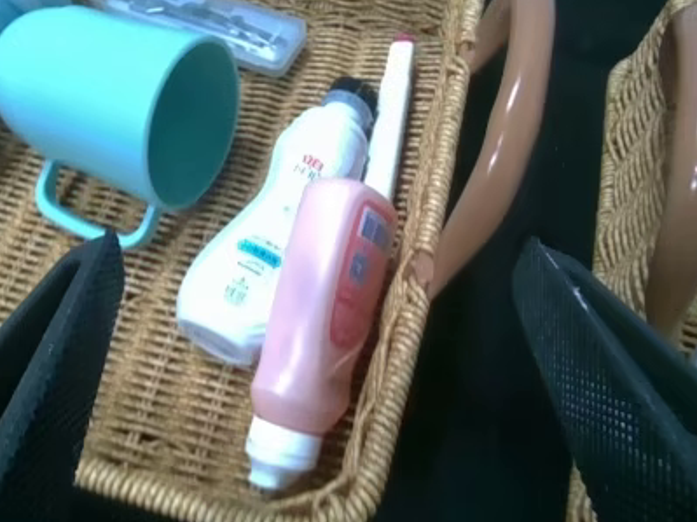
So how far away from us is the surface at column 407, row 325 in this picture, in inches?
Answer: The camera is 7.6 inches from the surface at column 407, row 325.
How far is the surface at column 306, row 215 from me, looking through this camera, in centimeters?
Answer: The camera is 21.9 centimeters from the surface at column 306, row 215.
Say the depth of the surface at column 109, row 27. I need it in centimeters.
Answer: Roughly 23.6 centimeters from the viewpoint.
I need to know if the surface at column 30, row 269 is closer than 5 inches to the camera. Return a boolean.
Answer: False
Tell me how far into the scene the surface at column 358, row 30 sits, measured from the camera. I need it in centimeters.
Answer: I'd estimate 33.8 centimeters.
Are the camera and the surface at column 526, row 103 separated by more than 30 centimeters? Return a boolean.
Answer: False
